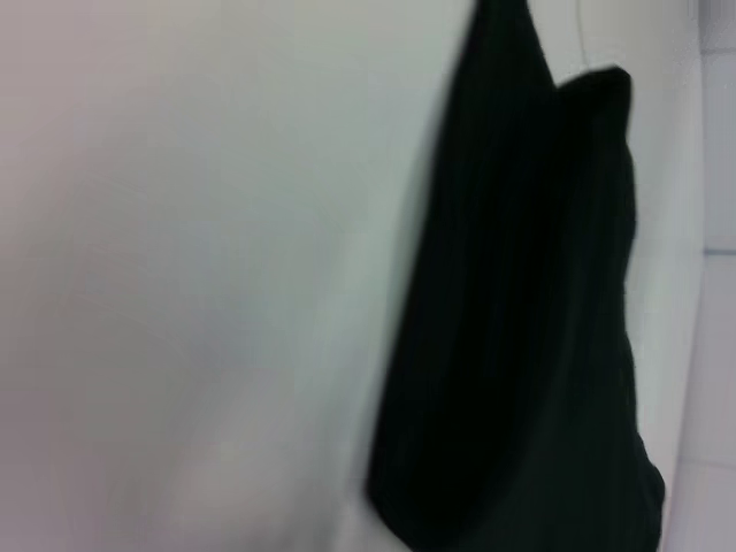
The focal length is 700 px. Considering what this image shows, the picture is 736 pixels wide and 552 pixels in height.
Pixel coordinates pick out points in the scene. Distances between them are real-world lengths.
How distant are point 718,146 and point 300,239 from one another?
1066 mm

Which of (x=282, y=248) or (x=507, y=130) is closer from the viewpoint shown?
(x=282, y=248)

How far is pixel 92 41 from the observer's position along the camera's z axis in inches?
4.62

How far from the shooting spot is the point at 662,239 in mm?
743

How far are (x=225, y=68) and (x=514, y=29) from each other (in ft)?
0.567

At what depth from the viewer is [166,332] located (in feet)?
0.445

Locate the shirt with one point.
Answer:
(518, 322)

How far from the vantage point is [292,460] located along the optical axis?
0.175m

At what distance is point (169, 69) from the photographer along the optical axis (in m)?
0.131

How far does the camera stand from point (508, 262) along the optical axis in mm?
272

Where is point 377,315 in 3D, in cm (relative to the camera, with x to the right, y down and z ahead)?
(0.5, 1.1, 20.6)

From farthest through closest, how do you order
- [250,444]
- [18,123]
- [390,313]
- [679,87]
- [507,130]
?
[679,87] > [507,130] > [390,313] > [250,444] > [18,123]

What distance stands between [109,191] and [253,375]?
0.183 ft

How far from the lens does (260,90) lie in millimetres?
153

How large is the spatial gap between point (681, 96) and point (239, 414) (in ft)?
2.574

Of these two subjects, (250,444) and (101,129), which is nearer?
(101,129)

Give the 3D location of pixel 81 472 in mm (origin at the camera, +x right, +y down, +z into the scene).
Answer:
(-48, 33, 121)

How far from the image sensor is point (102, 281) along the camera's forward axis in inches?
4.81
